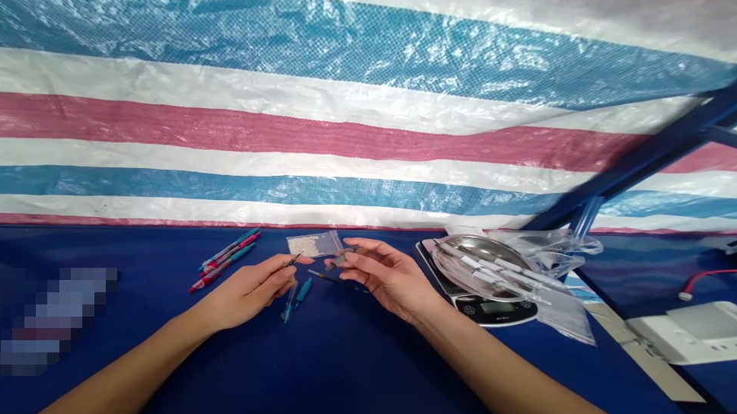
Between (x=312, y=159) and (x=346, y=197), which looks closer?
(x=312, y=159)

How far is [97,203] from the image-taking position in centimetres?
35.5

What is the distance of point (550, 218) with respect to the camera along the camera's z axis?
0.545 m

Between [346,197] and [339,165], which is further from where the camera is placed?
[346,197]

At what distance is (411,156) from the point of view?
401 millimetres

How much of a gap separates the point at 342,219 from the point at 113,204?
1.442 ft

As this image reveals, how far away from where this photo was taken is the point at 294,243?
0.421m

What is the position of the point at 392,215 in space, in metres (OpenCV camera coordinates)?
(0.045, 0.025, 0.499)

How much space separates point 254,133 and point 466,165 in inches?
13.38

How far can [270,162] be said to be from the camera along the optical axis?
1.220ft

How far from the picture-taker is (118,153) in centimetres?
31.6

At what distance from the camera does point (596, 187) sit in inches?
19.04

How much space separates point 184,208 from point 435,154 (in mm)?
466

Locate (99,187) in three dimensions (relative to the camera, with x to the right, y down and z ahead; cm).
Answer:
(-47.4, -5.1, 34.6)

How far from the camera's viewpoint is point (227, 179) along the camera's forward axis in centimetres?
38.9

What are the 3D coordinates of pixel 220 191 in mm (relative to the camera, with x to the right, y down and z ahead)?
(-273, -39, 404)

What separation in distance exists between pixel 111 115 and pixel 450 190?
535 millimetres

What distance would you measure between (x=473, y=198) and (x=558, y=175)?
0.399ft

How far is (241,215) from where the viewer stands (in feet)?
1.429

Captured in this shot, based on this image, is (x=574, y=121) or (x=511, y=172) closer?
(x=574, y=121)

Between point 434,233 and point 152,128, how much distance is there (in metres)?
0.543
